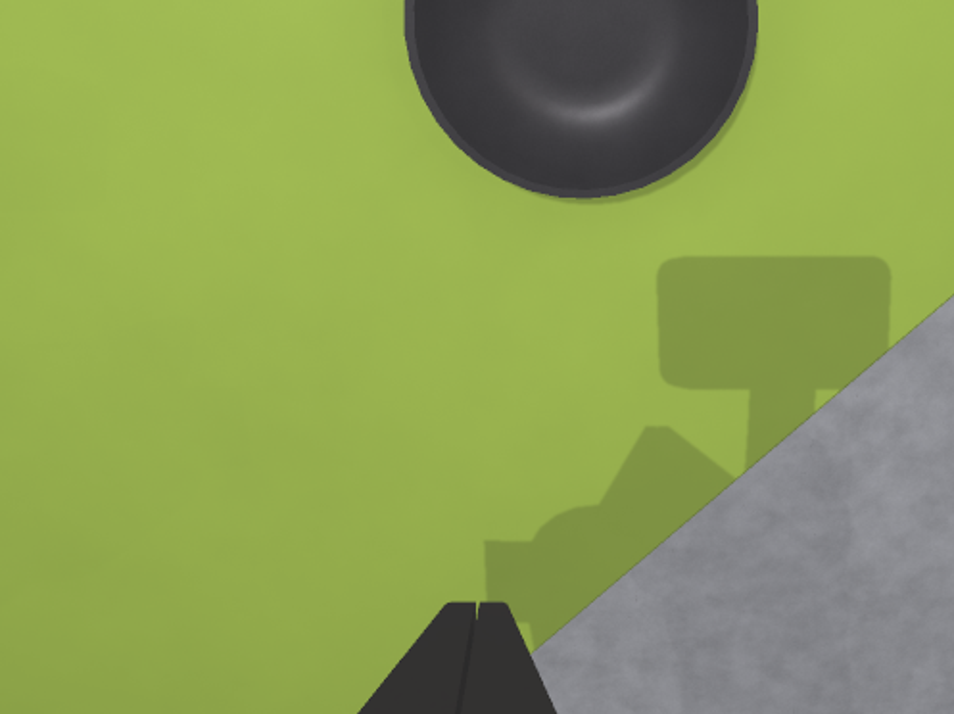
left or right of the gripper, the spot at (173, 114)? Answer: The answer is left.
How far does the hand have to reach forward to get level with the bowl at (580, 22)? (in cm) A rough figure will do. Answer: Estimated 26 centimetres.
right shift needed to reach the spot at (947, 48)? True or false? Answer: true
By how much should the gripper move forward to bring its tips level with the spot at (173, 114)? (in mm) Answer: Roughly 258 millimetres.
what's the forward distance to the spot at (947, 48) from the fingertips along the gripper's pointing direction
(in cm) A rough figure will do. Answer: 26 centimetres or so.
